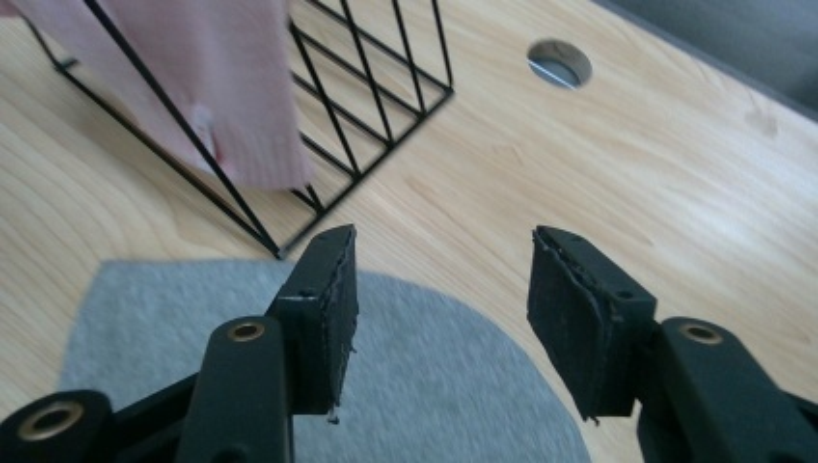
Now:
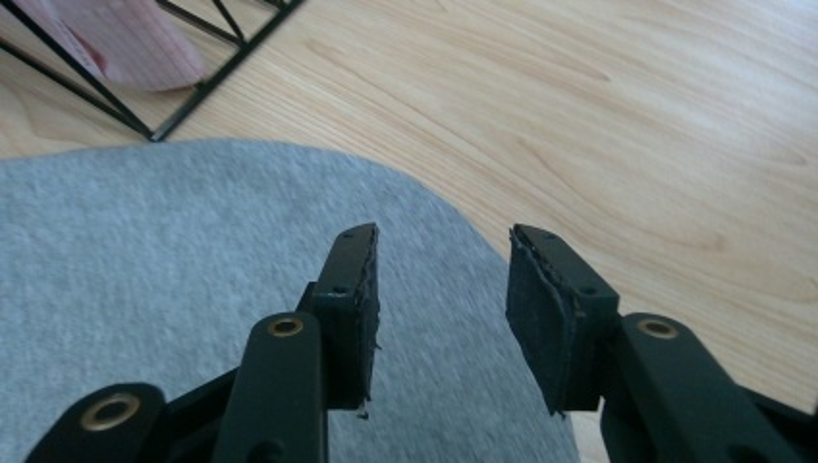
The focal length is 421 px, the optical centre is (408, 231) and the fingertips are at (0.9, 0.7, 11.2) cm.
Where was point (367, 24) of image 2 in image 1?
[457, 168]
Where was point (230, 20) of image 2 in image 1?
[349, 153]
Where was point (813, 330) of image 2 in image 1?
out of view
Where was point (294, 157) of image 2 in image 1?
[398, 291]
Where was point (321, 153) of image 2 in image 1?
[420, 290]
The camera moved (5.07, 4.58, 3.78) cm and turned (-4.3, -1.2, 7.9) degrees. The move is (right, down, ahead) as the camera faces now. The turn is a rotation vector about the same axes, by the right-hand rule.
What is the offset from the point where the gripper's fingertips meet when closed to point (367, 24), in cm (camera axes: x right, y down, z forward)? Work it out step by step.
In image 1: (457, 168)
Lens distortion: small
Corrected for the turn = (457, 168) rotated by (4.3, 1.2, -7.9) degrees = (455, 128)
Disparity in y = 128 - 24 = 104 px
Pixels from centre = 128 - 231 = -103 px
Depth = (focal length * move down - pixels from centre * move ahead) / disparity = (421 * 4.58 - (-103) * 3.78) / 104 = (1928.18 - (-389.34)) / 104 = 2317.52 / 104 = 22.3 cm
Right of the camera = (x - centre x) * depth / focal length = (367 - 408) * 22.3 / 421 = -2.2 cm
Down from the camera = (y - centre y) * depth / focal length = (24 - 231) * 22.3 / 421 = -11.0 cm
Offset = (right, down, depth) - fingertips = (-2.2, -11.0, 22.3) - (0.9, 0.7, 11.2) = (-3.1, -11.7, 11.1) cm
If I closed now, would that point be between the fingertips? no
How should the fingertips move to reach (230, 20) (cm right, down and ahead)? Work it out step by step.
In image 1: (349, 153)
Lens distortion: small
Corrected for the turn = (349, 153) rotated by (4.3, 1.2, -7.9) degrees = (345, 129)
Disparity in x = 345 - 230 = 115 px
Pixels from centre = 345 - 408 = -63 px
Depth = (focal length * move right - pixels from centre * move ahead) / disparity = (421 * 5.07 - (-63) * 3.78) / 115 = (2134.47 - (-238.14)) / 115 = 2372.61 / 115 = 20.6 cm
Right of the camera = (x - centre x) * depth / focal length = (230 - 408) * 20.6 / 421 = -8.7 cm
Down from the camera = (y - centre y) * depth / focal length = (20 - 231) * 20.6 / 421 = -10.3 cm
Offset = (right, down, depth) - fingertips = (-8.7, -10.3, 20.6) - (0.9, 0.7, 11.2) = (-9.6, -11.0, 9.4) cm
If I closed now, would that point be between the fingertips? no
